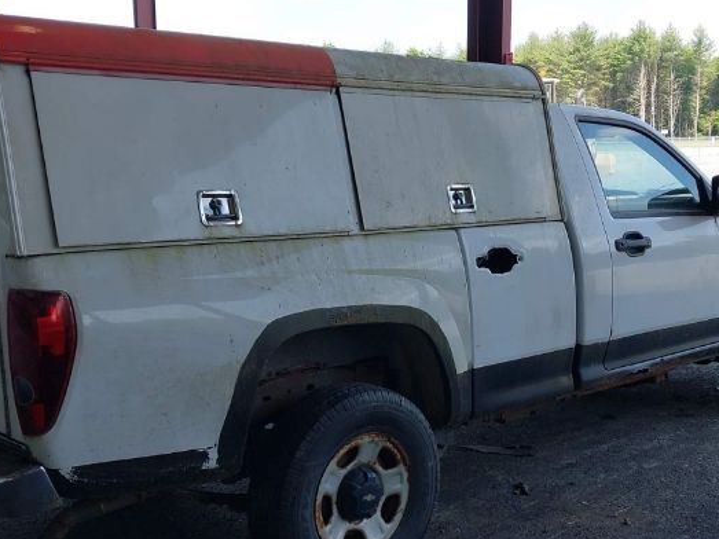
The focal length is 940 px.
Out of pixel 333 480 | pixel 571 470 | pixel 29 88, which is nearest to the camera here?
pixel 29 88

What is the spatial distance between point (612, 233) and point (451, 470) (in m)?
1.57

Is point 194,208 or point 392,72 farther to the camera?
point 392,72

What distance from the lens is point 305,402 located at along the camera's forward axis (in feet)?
11.7

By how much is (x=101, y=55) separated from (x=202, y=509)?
2410mm

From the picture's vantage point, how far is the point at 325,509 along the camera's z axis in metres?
3.56

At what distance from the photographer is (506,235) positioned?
4225 mm

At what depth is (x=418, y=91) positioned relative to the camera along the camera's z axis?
4.05m

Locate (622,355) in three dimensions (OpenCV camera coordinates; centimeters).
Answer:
(138, 45, 487)

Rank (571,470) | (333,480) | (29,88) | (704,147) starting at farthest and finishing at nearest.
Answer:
1. (704,147)
2. (571,470)
3. (333,480)
4. (29,88)

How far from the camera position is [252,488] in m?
3.46

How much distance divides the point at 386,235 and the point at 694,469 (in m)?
2.41

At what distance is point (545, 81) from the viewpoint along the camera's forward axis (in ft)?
15.7

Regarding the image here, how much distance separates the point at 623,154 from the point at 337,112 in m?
2.08

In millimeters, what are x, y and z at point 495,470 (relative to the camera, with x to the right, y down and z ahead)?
(752, 1112, 5104)

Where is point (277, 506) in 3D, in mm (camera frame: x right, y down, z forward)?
(-298, 858, 3352)

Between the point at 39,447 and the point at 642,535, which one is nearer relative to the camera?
the point at 39,447

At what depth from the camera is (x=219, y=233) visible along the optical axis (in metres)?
3.33

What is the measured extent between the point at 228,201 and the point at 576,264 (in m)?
1.91

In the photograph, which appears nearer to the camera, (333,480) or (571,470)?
(333,480)

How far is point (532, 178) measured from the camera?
4429mm

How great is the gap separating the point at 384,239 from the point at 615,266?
4.94 feet

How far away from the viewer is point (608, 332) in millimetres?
4722
